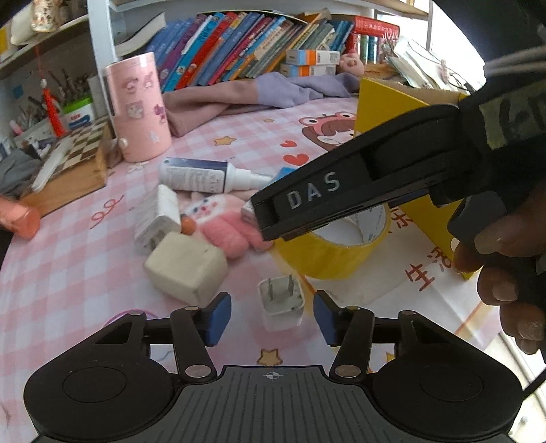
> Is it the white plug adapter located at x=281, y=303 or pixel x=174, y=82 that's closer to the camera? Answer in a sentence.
The white plug adapter located at x=281, y=303 is closer.
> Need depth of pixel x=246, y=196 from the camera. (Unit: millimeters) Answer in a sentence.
I'd say 258 mm.
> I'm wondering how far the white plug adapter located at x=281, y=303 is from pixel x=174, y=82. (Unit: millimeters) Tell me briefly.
575 mm
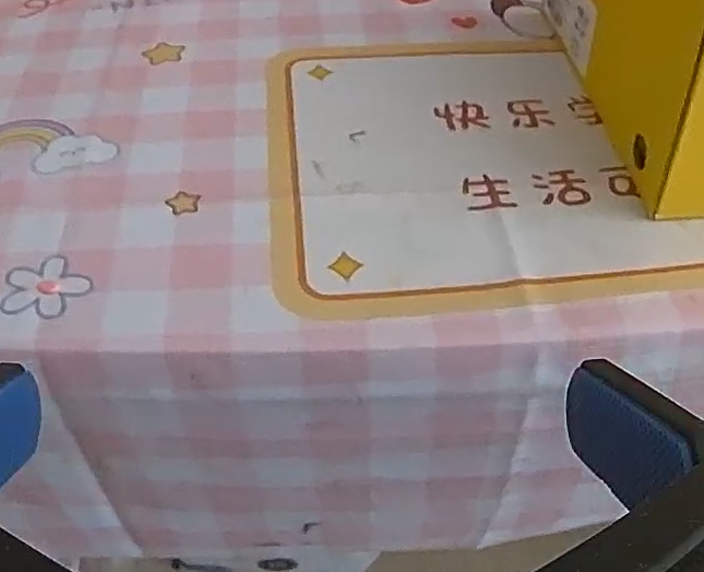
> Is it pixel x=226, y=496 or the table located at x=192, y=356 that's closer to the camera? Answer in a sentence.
The table located at x=192, y=356 is closer.
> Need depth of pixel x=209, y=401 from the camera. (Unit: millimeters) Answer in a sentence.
I'd say 329 mm.
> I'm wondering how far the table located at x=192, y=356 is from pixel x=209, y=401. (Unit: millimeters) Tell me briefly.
25 mm
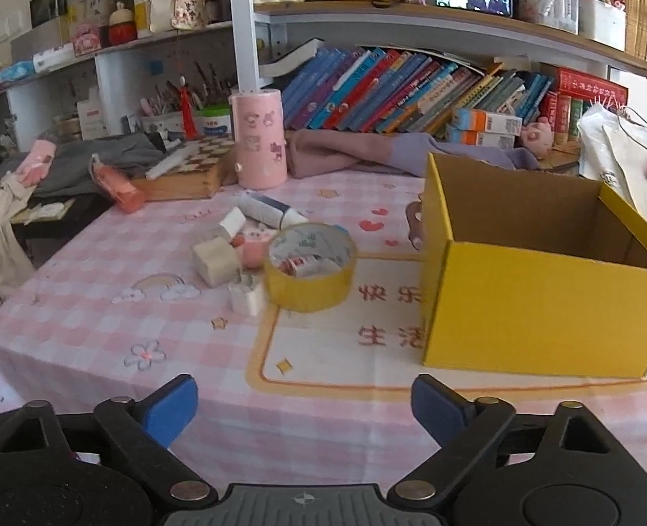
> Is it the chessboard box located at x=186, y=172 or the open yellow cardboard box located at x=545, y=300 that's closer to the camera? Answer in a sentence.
The open yellow cardboard box is closer.
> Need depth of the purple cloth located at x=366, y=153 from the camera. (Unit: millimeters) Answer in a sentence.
I'd say 683 mm.
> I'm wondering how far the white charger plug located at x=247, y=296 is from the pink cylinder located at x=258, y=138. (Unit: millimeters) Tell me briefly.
333 mm
